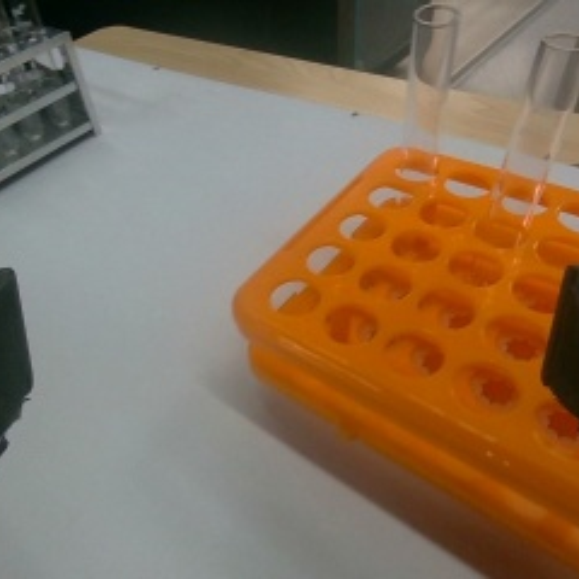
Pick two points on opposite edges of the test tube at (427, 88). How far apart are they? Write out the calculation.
Physical size ≈ 1.4 cm
Opposite edges: (408, 85), (446, 91)
Apparent size = sqrt((446 - 408)^2 + (91 - 85)^2) = 38 px
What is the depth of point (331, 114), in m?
0.369
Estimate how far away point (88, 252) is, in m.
0.293
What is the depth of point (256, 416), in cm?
20.8
